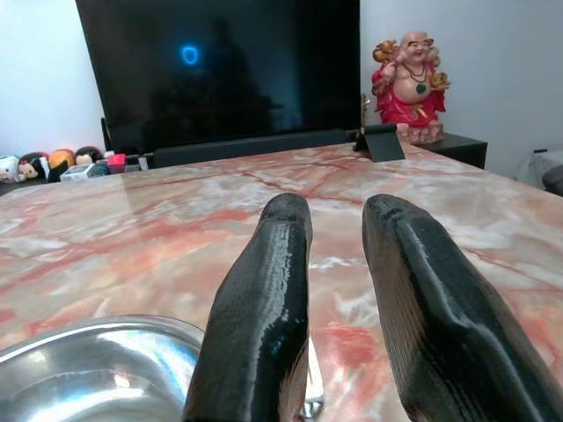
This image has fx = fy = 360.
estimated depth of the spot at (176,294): 33cm
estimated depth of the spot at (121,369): 20cm
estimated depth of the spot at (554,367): 22cm
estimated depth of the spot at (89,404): 20cm
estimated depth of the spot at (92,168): 132cm
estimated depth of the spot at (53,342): 21cm
